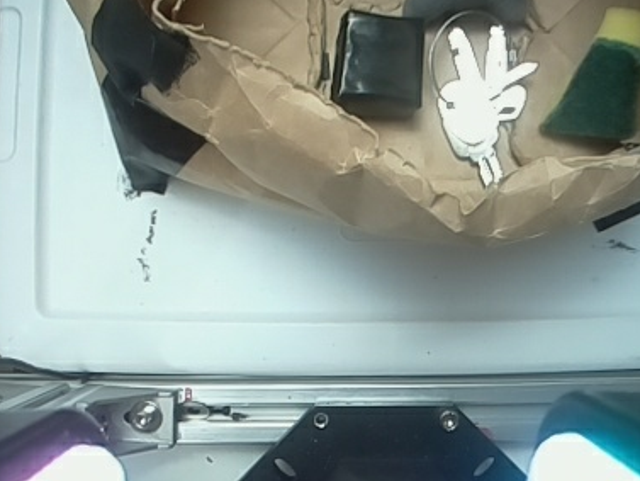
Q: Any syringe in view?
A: No.
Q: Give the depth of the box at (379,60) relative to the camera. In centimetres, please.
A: About 26.9 centimetres.
